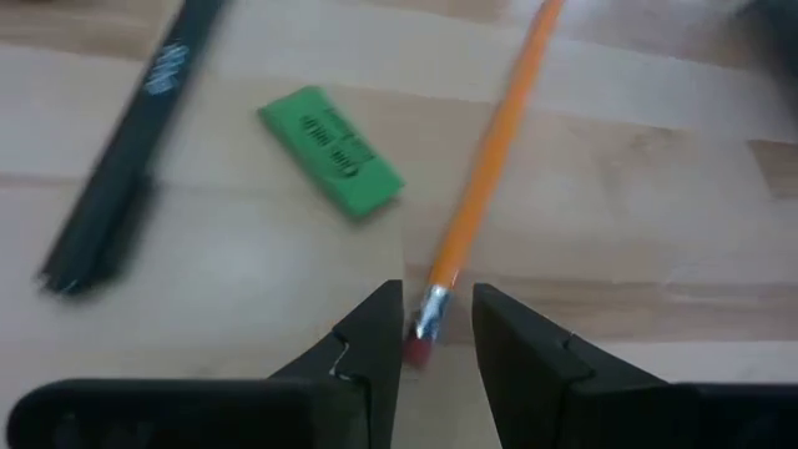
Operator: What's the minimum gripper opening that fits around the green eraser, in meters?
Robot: 0.019
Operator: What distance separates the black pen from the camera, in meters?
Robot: 0.101
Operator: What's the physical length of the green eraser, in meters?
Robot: 0.042
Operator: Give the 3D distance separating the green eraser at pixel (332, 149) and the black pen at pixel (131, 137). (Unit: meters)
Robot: 0.050
